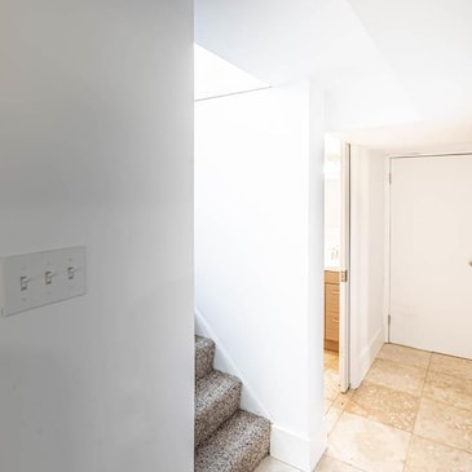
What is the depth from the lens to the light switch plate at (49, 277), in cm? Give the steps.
Edge pixels: (2, 287), (86, 273)
Physical size parallel to the image plane ≈ 18.5 cm
Size in the image = √((86 − 2)² + (287 − 273)²) = 85 px
Focal length ≈ 340 px
Depth = focal length × physical size / size in the image = 340 × 18.5 / 85 = 74.0 cm
